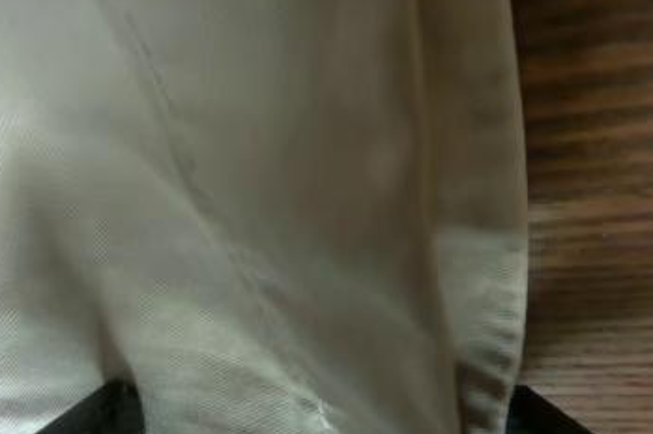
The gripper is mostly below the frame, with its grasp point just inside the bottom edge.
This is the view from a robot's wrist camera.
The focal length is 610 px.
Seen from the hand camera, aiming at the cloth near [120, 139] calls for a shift up.
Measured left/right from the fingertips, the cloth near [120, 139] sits 0.024 metres left.
